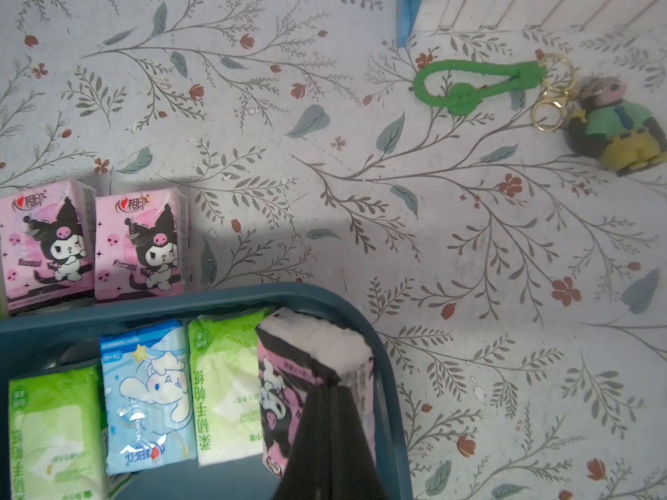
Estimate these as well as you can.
Carrying the small rabbit keychain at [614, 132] to the blue pack at [144, 356] means a horizontal move to the left in the frame.
For the small rabbit keychain to get to the green pack at [222, 337], it must be dragged across the image to the left.
In image terms, the vertical direction the small rabbit keychain must move to reach the blue pack at [144, 356] is down.
Looking at the image, the small rabbit keychain is positioned relative to the green pack at [222, 337] in this vertical direction: up.
